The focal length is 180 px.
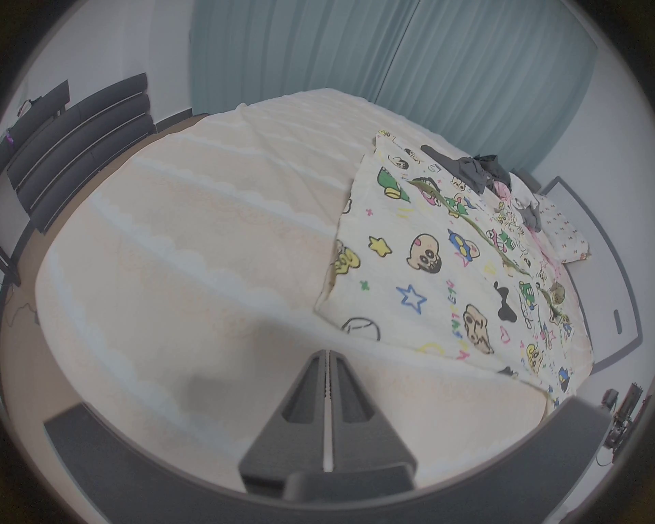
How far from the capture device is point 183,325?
7.7 centimetres

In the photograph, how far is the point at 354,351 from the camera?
0.095m

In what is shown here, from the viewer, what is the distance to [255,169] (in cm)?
16.8

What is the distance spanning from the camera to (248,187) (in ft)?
0.491

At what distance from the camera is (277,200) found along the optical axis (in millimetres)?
149

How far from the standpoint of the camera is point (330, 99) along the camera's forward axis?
1.849 feet

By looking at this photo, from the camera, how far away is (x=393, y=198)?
0.196 m

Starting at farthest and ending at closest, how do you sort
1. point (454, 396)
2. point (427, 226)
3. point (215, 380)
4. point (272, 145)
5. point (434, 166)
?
point (434, 166)
point (272, 145)
point (427, 226)
point (454, 396)
point (215, 380)

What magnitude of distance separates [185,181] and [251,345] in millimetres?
166

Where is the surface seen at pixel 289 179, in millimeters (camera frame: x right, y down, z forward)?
(-38, -85, 171)

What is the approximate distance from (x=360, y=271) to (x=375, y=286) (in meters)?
0.015

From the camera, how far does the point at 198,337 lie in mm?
77

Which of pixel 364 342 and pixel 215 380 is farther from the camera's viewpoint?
pixel 364 342

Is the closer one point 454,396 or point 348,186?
point 454,396

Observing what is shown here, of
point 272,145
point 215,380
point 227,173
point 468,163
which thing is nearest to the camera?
point 215,380

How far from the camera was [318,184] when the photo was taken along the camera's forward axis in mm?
180

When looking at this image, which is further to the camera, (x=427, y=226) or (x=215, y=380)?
(x=427, y=226)

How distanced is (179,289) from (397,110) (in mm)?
1629

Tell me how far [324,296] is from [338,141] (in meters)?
0.284

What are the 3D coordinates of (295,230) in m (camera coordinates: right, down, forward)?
(-0.024, -0.024, 0.136)

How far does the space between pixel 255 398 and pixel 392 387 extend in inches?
3.00

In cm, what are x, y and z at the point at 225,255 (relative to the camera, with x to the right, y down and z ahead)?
(-6.7, -0.4, 10.7)

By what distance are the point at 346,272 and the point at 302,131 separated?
28.0cm
